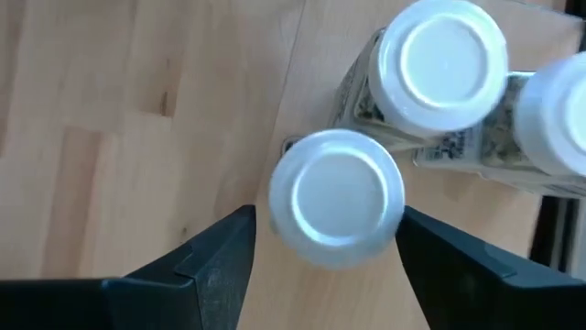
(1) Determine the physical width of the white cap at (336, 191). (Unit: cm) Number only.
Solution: 4.4
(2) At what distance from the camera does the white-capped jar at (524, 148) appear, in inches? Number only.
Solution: 4.4
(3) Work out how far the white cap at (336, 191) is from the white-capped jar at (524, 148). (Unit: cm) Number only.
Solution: 7.6
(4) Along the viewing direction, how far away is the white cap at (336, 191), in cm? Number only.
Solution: 9.6
